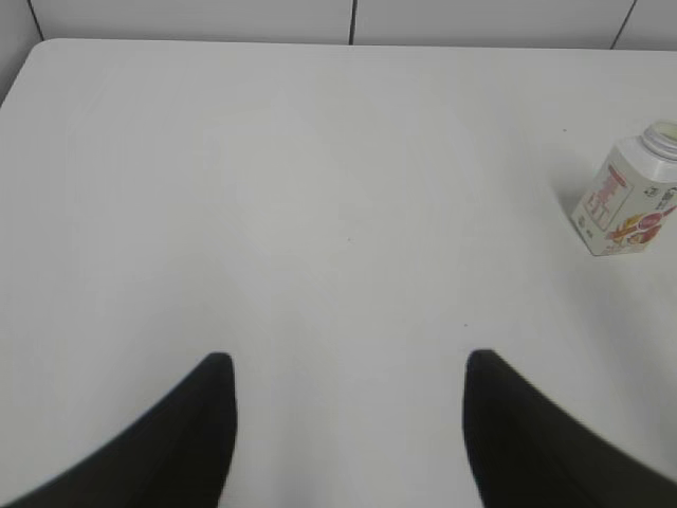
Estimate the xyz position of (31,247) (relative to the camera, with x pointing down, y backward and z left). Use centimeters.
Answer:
(0.5, -38.1, 22.6)

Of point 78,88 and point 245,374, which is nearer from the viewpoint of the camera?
point 245,374

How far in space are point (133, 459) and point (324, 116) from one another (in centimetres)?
47.0

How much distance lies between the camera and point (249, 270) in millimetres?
381

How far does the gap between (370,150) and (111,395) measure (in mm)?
299

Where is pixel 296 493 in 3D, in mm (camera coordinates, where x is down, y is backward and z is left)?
(136, -280, 24)

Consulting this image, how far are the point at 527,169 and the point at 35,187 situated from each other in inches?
16.74

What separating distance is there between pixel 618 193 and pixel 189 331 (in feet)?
1.050

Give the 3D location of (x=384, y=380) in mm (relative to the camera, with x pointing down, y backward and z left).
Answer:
(89, -328, -27)

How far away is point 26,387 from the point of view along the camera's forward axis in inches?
12.19

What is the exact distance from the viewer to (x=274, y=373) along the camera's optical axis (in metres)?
0.327

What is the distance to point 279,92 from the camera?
21.47 inches

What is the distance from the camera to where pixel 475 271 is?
0.395 metres

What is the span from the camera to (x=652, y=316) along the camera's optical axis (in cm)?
37.8

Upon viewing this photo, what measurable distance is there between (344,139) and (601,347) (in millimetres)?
282

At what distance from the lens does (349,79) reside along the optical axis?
57.2cm

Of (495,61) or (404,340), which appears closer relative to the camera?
(404,340)

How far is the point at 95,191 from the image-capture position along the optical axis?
0.425m

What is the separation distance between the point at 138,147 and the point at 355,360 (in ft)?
0.925

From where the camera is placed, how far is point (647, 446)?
312mm

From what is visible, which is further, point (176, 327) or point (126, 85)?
point (126, 85)
